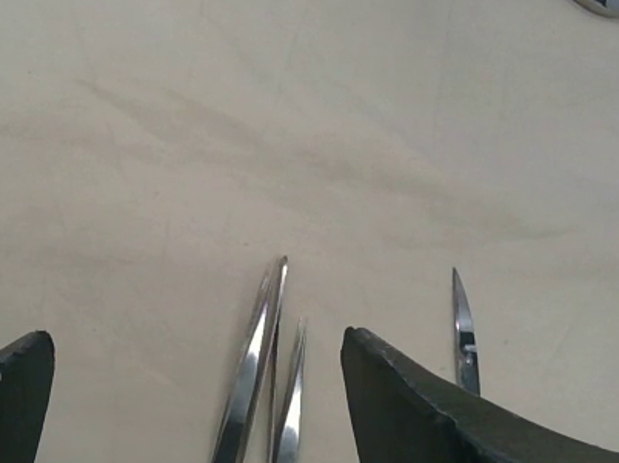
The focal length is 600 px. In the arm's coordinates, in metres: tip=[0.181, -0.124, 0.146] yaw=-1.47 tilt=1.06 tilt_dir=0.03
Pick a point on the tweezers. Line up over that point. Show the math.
Tweezers: pixel (465, 354)
Going straight down, the gripper lands at: (170, 358)
Error right in the picture ≈ 0.147 m
Error up in the picture ≈ 0.002 m
Picture right, in the arm's axes = (cos(yaw), sin(yaw)) = (cos(-1.47), sin(-1.47)) = (0.101, -0.995)
Picture up, in the arm's axes = (-sin(yaw), cos(yaw)) = (0.995, 0.101)
Move = error right × picture right + error up × picture up = 0.147 × (0.101, -0.995) + 0.002 × (0.995, 0.101) = (0.017, -0.146) m
Goal = tip + move = (0.181, -0.124) + (0.017, -0.146) = (0.198, -0.270) m
Distance to move = √(0.017² + (-0.146)²) = 0.147 m
Lined up to begin with (within 0.02 m)? 0.147 ≥ 0.02, so no
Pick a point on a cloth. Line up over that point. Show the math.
Cloth: pixel (213, 71)
Going straight down, the gripper lands at: (170, 358)
Error right in the picture ≈ 0.018 m
Error up in the picture ≈ 0.144 m
Picture right, in the arm's axes = (cos(yaw), sin(yaw)) = (cos(-1.47), sin(-1.47)) = (0.101, -0.995)
Picture up, in the arm's axes = (-sin(yaw), cos(yaw)) = (0.995, 0.101)
Move = error right × picture right + error up × picture up = 0.018 × (0.101, -0.995) + 0.144 × (0.995, 0.101) = (0.145, -0.003) m
Goal = tip + move = (0.181, -0.124) + (0.145, -0.003) = (0.326, -0.127) m
Distance to move = √(0.145² + (-0.003)²) = 0.145 m
Lined up to begin with (within 0.02 m)? 0.145 ≥ 0.02, so no
